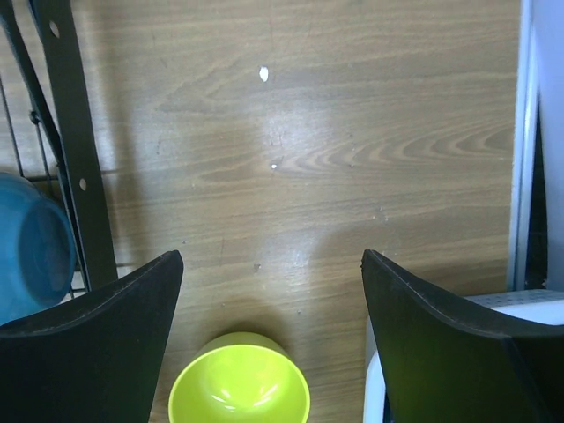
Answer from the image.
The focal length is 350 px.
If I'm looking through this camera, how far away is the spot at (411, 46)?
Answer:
About 0.286 metres
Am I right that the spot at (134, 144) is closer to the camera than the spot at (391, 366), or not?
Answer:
No
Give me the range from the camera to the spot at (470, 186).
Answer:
About 0.316 metres
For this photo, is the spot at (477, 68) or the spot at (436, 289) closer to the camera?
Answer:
The spot at (436, 289)
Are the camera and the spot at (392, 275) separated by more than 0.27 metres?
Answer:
No
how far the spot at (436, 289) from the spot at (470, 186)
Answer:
About 0.258 metres
